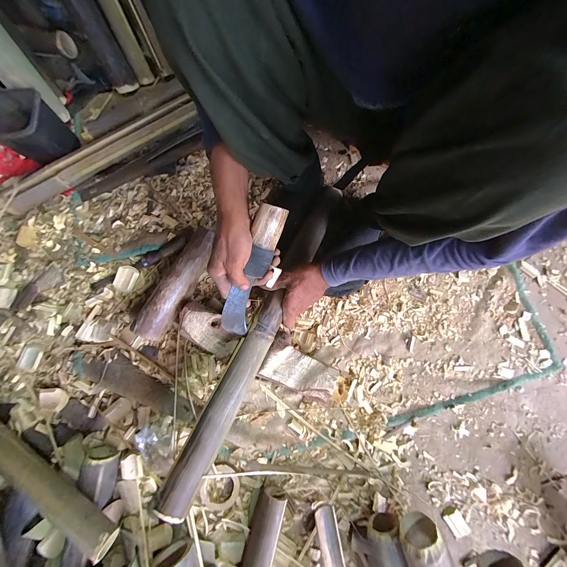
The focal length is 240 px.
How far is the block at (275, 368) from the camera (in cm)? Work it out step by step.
Opposite edges: (180, 313), (338, 386)
Physical span parallel to the image plane: about 34.6 cm
Span in the image = sqrt((338 - 180)^2 + (386 - 313)^2) = 174 px
Depth = focal length * physical span / span in the image = 240 * 34.6 / 174 = 47.7 cm
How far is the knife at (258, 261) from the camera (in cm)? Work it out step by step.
Opposite edges: (274, 205), (230, 334)
Physical span parallel to the image plane: about 21.8 cm
Span in the image = sqrt((274 - 230)^2 + (334 - 205)^2) = 136 px
Depth = focal length * physical span / span in the image = 240 * 21.8 / 136 = 38.5 cm
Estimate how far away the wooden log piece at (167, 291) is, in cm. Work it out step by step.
Opposite edges: (211, 230), (142, 338)
Physical span parallel to the image plane: about 27.3 cm
Span in the image = sqrt((211 - 142)^2 + (338 - 230)^2) = 128 px
Depth = focal length * physical span / span in the image = 240 * 27.3 / 128 = 51.2 cm
